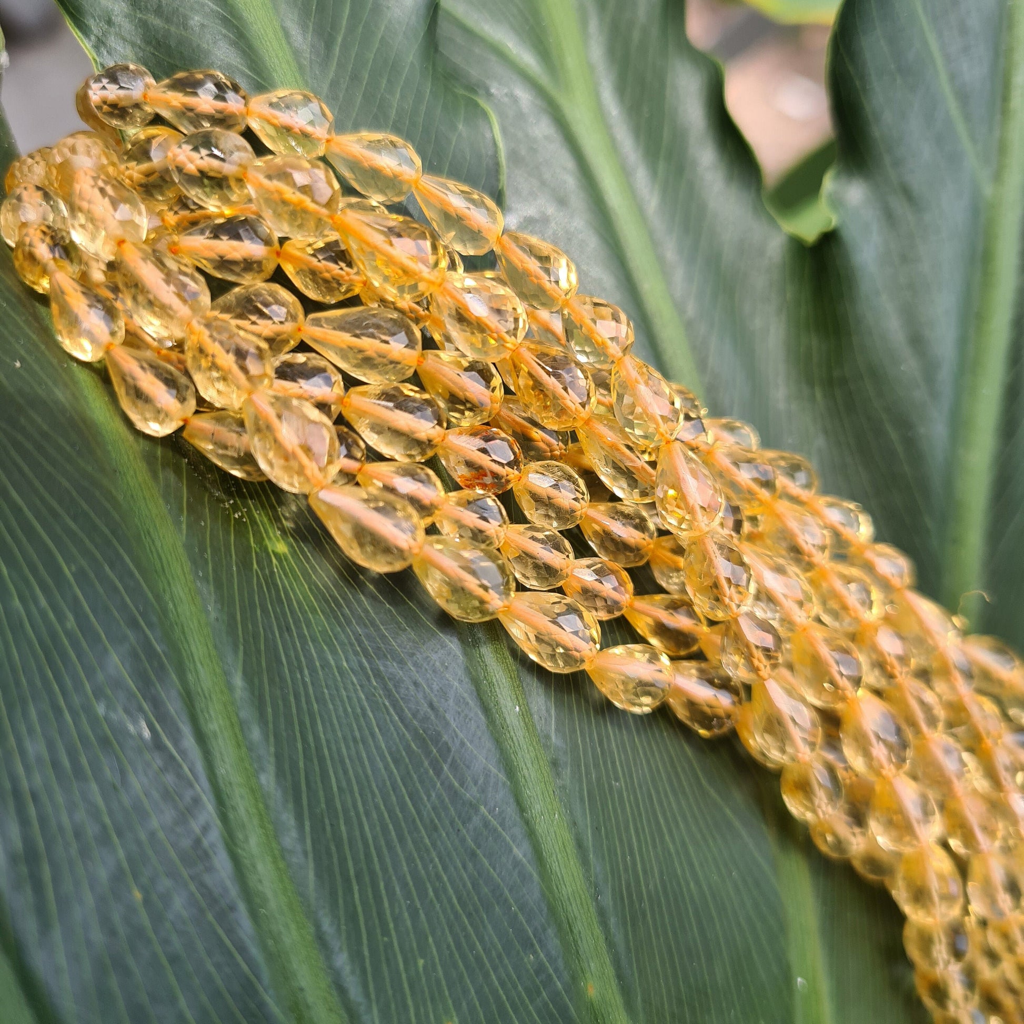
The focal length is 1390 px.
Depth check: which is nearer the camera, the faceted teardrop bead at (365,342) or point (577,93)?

The faceted teardrop bead at (365,342)

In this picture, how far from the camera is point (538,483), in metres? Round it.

0.12 m

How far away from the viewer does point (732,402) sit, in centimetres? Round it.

15 cm

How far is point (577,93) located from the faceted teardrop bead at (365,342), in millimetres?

49 mm

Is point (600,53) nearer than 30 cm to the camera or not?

Yes

